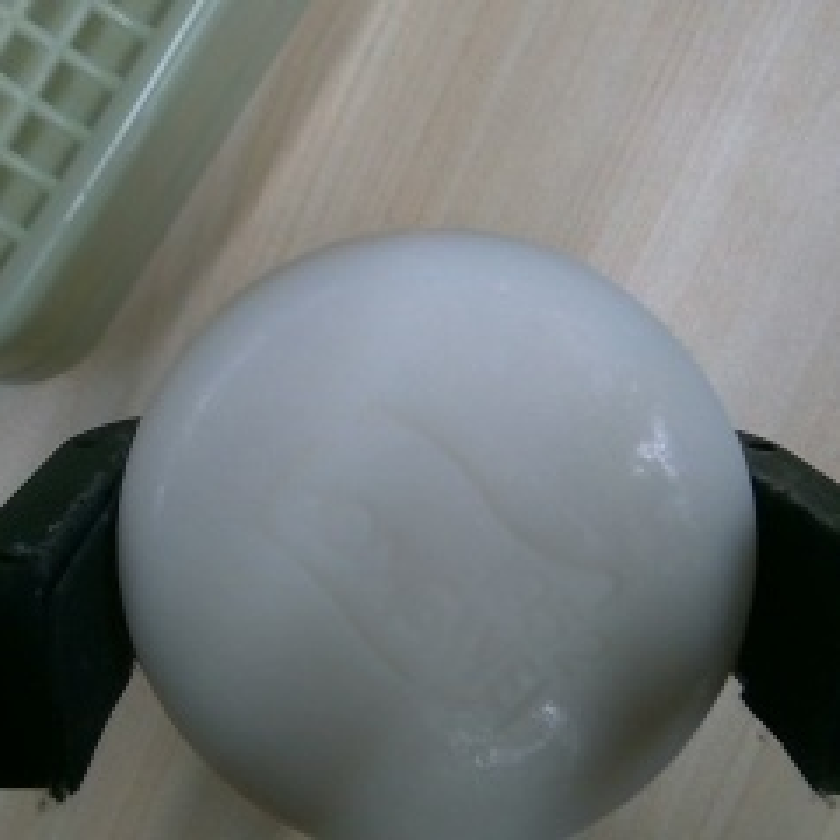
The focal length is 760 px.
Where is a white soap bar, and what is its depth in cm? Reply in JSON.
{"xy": [435, 509], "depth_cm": 7.1}
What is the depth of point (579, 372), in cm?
7.1
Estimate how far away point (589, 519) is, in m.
0.071
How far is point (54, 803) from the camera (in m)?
0.148
